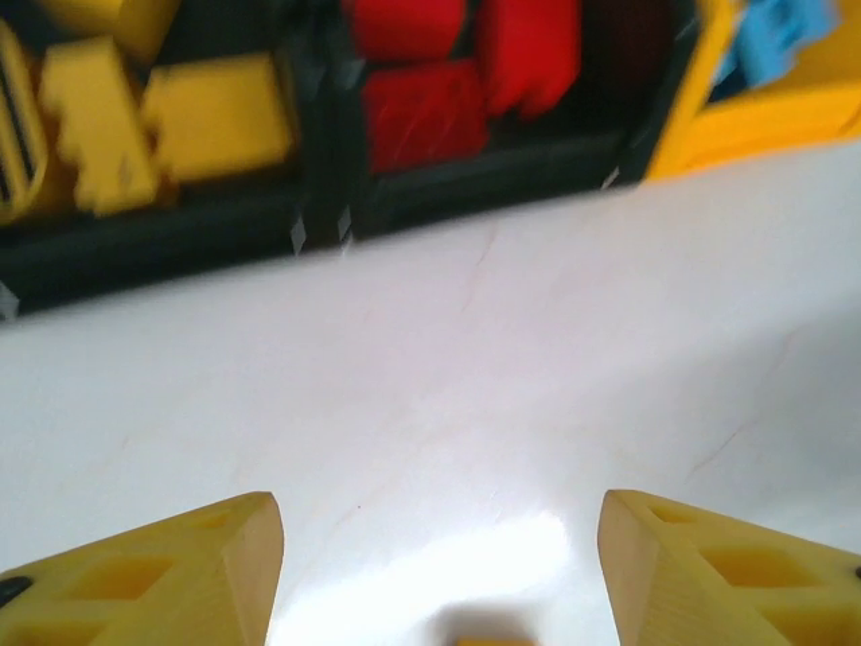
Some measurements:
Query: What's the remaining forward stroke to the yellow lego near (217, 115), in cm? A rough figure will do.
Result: 12cm.
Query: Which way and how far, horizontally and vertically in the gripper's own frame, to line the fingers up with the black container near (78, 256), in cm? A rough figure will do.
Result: 11cm left, 2cm up.
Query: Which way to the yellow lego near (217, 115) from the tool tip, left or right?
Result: Left.
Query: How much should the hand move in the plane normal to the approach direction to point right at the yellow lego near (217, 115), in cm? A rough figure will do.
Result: 7cm left, 6cm up.
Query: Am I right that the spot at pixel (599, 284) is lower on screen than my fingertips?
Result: No.
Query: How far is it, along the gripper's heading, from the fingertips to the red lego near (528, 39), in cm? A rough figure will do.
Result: 15cm.
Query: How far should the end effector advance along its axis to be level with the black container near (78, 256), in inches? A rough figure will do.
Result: 3in.
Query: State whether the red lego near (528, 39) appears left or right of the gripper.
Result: Right.
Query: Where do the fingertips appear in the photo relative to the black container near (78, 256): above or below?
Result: Below.
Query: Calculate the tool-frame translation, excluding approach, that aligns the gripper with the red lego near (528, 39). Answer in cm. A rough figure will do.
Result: 3cm right, 8cm up.
